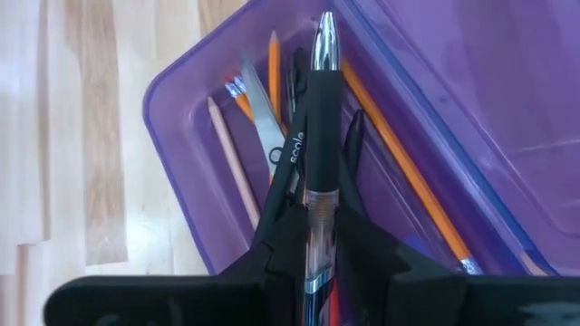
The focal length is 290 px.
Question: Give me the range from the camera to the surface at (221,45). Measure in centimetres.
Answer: That's 19.3 cm.

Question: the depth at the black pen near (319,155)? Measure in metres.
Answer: 0.100 m or so.

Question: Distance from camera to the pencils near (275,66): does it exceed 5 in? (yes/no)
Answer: Yes.

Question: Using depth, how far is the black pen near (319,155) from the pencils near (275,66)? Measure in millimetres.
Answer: Around 112 mm, point to point.

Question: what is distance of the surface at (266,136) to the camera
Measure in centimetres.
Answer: It's about 18.3 cm away.

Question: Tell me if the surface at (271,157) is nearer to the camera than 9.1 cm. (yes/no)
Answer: No.

